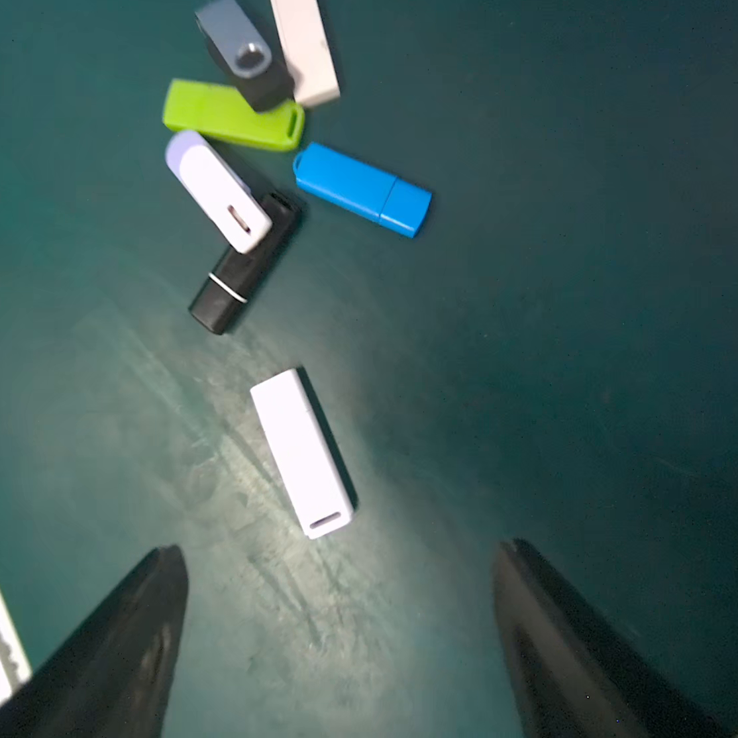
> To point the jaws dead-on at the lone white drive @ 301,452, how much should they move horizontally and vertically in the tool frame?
1.1 centimeters left / 2.6 centimeters down.
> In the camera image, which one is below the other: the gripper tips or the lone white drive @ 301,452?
The gripper tips.
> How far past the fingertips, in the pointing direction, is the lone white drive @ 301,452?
6.8 centimeters forward.
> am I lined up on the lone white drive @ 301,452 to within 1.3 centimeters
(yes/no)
no
